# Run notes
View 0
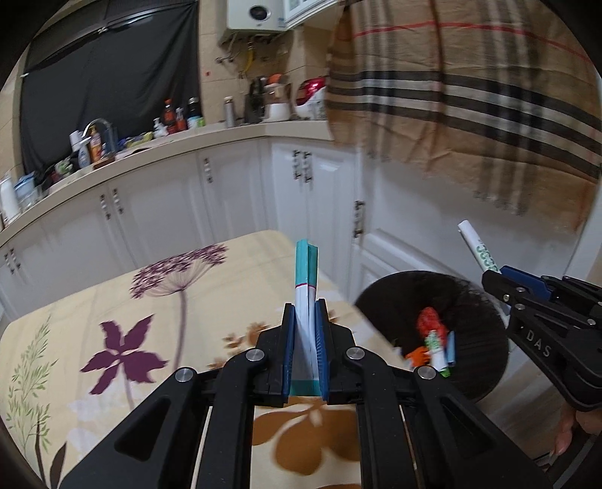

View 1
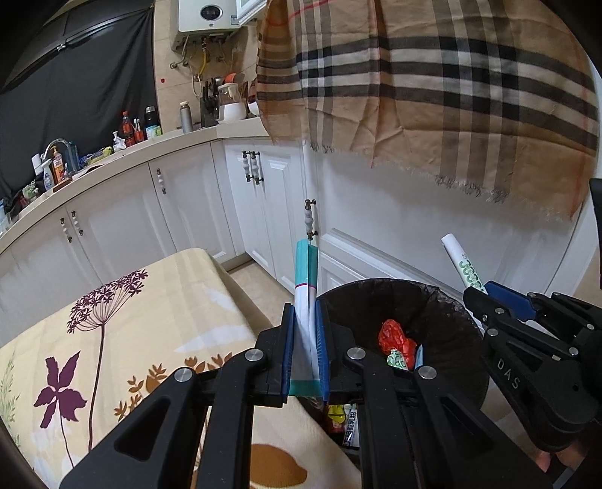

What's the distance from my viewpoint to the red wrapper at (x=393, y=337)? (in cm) 34.0 cm
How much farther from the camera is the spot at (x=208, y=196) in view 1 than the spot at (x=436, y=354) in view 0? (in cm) 67.4 cm
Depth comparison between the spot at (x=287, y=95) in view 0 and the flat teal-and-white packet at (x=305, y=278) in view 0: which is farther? the spot at (x=287, y=95) in view 0
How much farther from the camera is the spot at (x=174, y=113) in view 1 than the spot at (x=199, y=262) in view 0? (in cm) 77.1 cm
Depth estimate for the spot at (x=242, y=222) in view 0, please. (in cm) 115.0 cm
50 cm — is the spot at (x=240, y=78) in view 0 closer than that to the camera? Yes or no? no
